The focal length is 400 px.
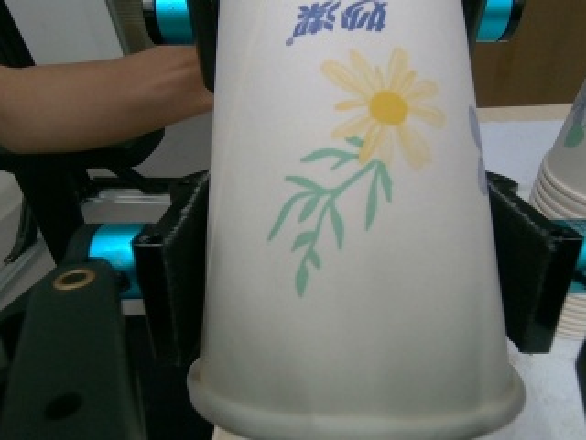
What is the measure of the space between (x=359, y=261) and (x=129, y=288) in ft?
0.145

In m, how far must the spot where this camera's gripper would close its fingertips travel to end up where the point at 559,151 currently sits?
0.159

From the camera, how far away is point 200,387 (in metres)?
0.075

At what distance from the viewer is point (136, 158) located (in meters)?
0.402

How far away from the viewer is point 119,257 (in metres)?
0.075

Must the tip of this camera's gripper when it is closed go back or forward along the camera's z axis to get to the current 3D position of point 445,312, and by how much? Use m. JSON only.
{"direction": "back", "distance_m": 0.046}

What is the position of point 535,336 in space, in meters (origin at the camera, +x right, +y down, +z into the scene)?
(0.050, 0.024, 0.080)

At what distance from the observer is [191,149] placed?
5.734ft

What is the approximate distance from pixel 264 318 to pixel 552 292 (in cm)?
5.5

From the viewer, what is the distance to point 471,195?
6.9 centimetres

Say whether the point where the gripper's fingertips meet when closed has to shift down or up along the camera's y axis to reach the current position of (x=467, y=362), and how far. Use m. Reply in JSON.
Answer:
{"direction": "down", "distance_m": 0.018}

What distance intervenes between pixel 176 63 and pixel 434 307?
31.1 cm

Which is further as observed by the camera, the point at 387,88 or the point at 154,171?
the point at 154,171

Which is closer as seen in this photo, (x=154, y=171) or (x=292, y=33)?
(x=292, y=33)

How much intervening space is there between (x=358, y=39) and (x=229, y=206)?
0.117 ft

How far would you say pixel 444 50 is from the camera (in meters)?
0.071

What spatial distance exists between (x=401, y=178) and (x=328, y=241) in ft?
0.052

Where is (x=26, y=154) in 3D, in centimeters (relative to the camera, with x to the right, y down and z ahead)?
(-26.7, -6.5, 40.6)

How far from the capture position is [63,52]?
233.2cm

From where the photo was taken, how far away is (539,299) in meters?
0.076

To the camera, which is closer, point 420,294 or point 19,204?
point 420,294

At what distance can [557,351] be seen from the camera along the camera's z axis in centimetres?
23.2

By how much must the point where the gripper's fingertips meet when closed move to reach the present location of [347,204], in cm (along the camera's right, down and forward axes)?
(-0.4, -0.9, -4.8)

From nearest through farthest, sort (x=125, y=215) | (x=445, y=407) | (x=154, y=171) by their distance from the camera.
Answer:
(x=445, y=407) → (x=125, y=215) → (x=154, y=171)

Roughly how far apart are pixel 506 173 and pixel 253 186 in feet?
1.270

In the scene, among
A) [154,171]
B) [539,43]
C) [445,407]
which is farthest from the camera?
[539,43]

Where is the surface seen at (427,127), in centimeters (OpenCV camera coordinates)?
(2.3, -1.6, 6.7)
